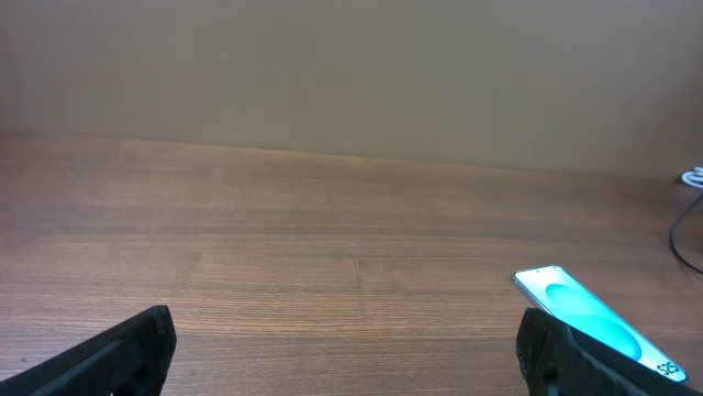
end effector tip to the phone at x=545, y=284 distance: 35.9 cm
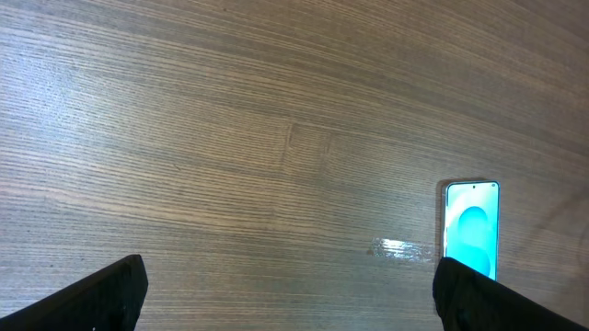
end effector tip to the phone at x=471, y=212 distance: 28.2 cm
